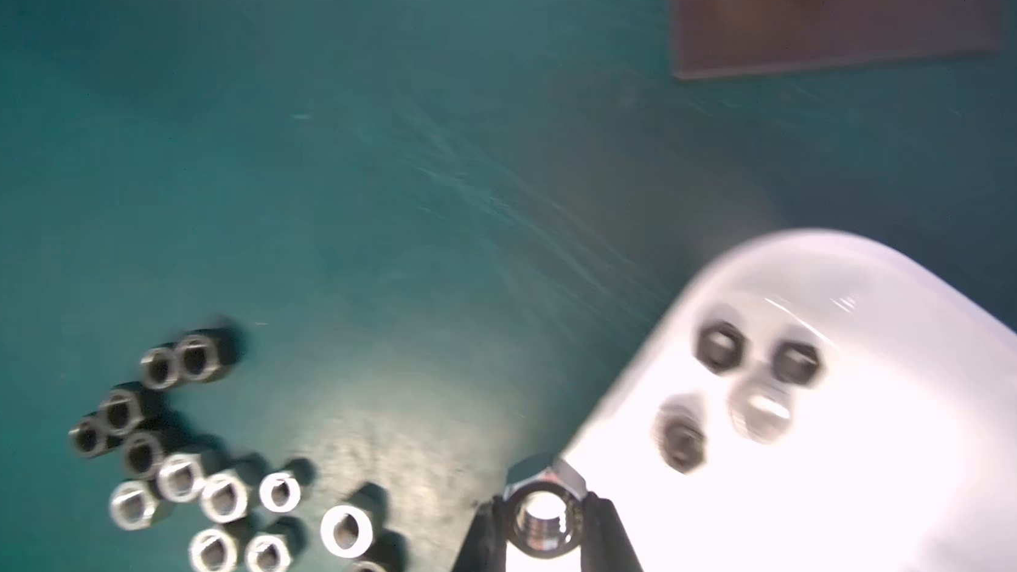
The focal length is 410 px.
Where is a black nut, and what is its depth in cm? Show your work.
Pixel: (720, 346)
Edges: (715, 372), (726, 321)
Apparent size = √((726 - 715)² + (372 - 321)²) = 52 px
Physical size ≈ 2.3 cm
Distance from the camera = focal length × physical size / apparent size = 410 × 2.3 / 52 = 18.1 cm
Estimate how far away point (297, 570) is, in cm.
21.1
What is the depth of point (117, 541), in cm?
22.2
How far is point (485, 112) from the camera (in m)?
0.211
